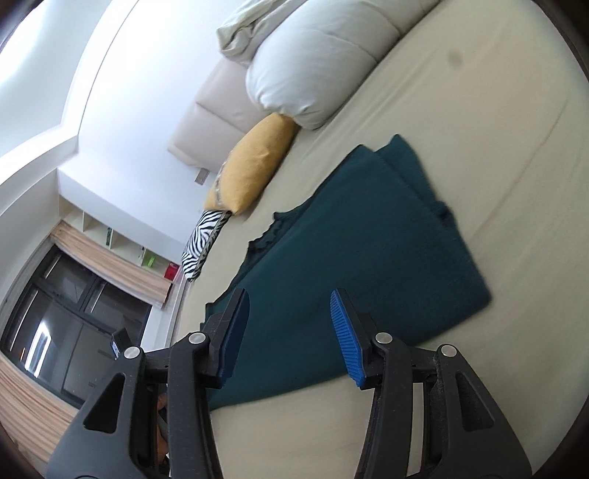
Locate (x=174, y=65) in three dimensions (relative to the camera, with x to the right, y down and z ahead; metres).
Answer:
(-0.915, -1.384, 1.267)

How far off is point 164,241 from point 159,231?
121 millimetres

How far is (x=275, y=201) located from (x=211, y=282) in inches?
12.41

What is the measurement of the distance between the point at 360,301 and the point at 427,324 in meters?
0.064

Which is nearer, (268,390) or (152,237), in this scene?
(268,390)

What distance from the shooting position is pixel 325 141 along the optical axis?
413 millimetres

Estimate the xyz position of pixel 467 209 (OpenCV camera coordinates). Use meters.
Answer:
(0.131, -0.021, 0.128)

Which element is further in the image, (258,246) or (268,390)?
(258,246)

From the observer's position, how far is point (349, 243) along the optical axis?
0.219 meters

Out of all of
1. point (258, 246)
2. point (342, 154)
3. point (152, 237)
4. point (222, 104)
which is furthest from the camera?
point (152, 237)

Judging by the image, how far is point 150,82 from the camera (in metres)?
1.313

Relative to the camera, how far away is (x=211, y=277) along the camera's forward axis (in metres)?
0.657

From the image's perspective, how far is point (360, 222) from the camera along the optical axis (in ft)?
0.722

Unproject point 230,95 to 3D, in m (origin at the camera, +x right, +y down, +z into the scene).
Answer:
(-0.418, -1.023, 1.382)

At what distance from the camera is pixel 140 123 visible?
152.5cm

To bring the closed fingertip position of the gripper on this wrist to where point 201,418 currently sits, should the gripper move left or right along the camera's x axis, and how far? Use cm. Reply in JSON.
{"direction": "left", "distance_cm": 2.4}

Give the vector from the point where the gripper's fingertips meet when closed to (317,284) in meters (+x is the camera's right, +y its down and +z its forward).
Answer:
(0.029, 0.012, 0.102)

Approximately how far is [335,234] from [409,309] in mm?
127

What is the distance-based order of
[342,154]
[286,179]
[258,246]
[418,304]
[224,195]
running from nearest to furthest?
[418,304] → [342,154] → [258,246] → [286,179] → [224,195]

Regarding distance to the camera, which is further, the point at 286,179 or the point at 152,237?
the point at 152,237

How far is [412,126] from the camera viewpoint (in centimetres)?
21.8

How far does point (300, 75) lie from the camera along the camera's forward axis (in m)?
0.353

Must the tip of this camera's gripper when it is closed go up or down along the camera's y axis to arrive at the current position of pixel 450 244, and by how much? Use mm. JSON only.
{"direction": "up", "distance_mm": 32}

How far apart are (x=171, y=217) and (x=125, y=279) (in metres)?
0.880

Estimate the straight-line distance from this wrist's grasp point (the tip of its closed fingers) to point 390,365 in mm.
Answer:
75

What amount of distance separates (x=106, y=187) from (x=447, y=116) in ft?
8.135

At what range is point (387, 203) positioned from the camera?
0.198 m
